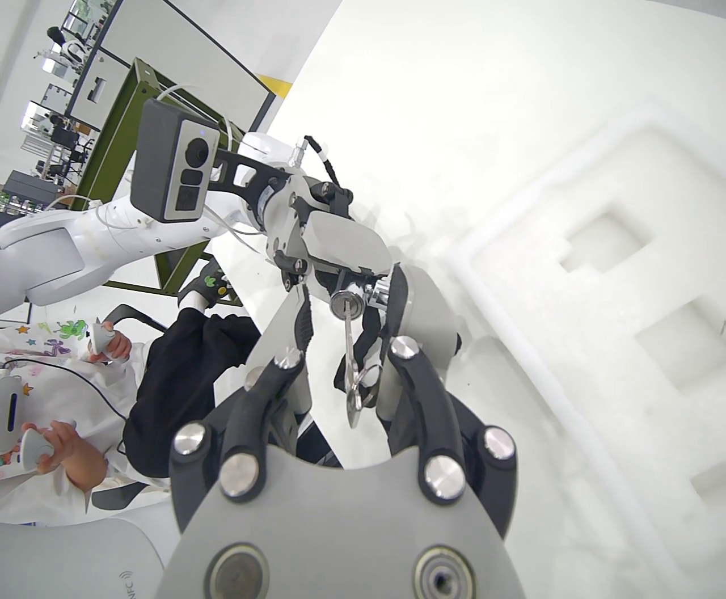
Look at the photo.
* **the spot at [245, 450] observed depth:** 61 mm
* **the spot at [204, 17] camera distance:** 2722 mm
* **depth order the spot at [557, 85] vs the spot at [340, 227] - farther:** The spot at [557, 85]
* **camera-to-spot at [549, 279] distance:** 214 mm
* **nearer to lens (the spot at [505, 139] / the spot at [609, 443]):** The spot at [609, 443]
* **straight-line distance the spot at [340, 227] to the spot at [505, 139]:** 235 mm
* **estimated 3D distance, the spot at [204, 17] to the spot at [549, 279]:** 4238 mm
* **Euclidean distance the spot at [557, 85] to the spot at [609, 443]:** 327 mm
